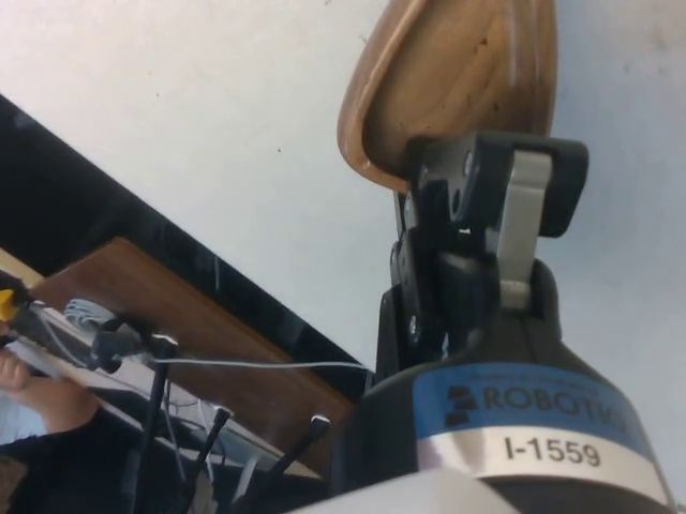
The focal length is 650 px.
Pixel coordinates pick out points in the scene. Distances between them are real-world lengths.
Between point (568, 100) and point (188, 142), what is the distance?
0.258 m

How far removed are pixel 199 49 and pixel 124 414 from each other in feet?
4.753

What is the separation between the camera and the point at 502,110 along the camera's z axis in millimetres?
238

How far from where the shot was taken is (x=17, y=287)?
3.448 ft

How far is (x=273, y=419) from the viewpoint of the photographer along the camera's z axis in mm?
1082

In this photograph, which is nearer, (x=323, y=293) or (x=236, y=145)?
(x=236, y=145)

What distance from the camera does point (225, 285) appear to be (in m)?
0.737

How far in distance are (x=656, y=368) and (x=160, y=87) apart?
0.380 meters

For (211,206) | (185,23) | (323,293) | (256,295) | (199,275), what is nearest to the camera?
(185,23)

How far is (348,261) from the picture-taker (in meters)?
0.497

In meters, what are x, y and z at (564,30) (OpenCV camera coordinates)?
(0.090, -0.099, 0.272)

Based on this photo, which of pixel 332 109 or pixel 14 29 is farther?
pixel 14 29

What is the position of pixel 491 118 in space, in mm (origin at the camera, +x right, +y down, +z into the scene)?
(54, -55, 241)

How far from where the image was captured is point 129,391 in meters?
1.410

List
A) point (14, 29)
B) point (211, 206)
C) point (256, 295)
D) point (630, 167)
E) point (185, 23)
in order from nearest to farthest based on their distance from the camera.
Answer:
1. point (630, 167)
2. point (185, 23)
3. point (14, 29)
4. point (211, 206)
5. point (256, 295)

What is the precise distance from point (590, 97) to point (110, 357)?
83.1 centimetres

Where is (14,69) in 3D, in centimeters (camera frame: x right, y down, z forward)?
(-23.0, -13.9, 45.6)

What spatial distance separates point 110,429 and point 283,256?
1.652 meters

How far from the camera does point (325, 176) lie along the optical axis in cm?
41.8

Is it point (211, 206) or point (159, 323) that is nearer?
point (211, 206)

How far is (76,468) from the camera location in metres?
2.879

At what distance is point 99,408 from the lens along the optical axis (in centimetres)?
166.8

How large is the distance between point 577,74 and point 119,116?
30.8cm
